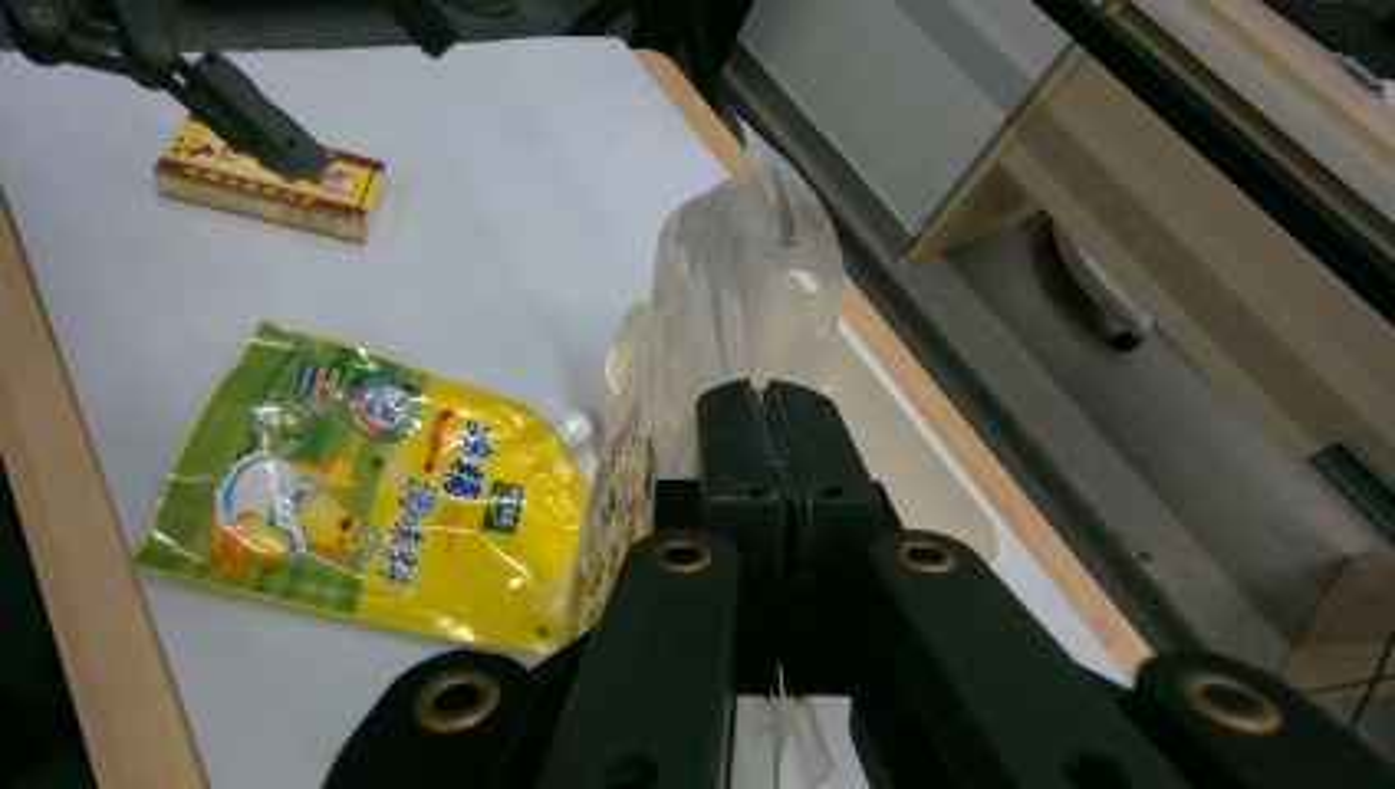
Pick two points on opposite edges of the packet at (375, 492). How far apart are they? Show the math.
Actual size ~ 14.0 cm
Edges: (346, 611), (407, 366)
Size in the image = sqrt((407 - 346)**2 + (611 - 366)**2) = 252 px
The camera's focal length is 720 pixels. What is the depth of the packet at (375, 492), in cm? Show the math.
Depth = focal length * actual size / size in the image = 720 * 14.0 / 252 = 40.0 cm
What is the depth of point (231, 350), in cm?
40.9
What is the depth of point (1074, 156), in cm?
135.9
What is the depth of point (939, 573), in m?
0.07
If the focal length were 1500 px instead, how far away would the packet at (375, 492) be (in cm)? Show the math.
Depth = focal length * actual size / size in the image = 1500 * 14.0 / 252 = 83.3 cm
